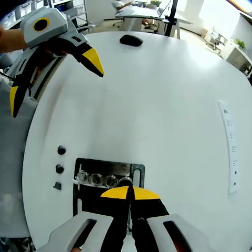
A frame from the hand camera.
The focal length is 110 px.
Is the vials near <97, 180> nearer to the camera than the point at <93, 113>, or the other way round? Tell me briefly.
Should be the vials near <97, 180>.
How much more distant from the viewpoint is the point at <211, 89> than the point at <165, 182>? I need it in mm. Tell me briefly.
by 100 mm
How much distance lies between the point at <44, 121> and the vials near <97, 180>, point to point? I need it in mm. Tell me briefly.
About 215 mm apart.
